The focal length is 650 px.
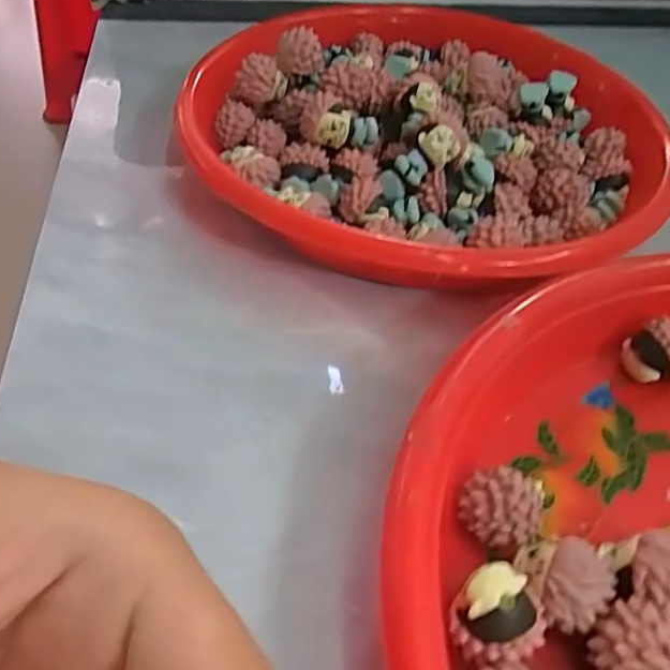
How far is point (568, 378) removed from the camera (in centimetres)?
21.0

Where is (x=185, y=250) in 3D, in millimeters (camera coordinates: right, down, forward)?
(-55, -32, 238)

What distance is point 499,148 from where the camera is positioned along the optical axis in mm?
259

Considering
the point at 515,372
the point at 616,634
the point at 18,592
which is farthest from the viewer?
the point at 515,372

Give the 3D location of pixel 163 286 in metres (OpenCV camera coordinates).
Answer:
(-0.060, -0.017, 0.223)

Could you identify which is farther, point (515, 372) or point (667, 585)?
point (515, 372)

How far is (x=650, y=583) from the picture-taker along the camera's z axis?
0.15 m

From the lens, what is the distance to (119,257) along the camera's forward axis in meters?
0.23

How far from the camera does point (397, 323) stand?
22.0cm

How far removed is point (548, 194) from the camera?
0.25 metres

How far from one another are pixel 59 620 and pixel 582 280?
16.8cm

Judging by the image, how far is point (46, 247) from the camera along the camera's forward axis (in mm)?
229

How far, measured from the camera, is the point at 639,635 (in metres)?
0.14

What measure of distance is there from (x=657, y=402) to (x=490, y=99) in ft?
0.50

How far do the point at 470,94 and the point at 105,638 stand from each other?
0.834 feet

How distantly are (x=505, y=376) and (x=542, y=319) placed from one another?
0.02m

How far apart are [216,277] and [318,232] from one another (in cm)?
4.5

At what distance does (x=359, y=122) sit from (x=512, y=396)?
0.12m

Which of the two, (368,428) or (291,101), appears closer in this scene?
(368,428)

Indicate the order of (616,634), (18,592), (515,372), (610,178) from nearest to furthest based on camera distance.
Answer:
(18,592)
(616,634)
(515,372)
(610,178)

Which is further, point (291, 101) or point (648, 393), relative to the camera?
point (291, 101)

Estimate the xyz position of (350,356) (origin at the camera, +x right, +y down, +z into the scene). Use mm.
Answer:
(5, 7, 209)

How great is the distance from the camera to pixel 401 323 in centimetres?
22.0
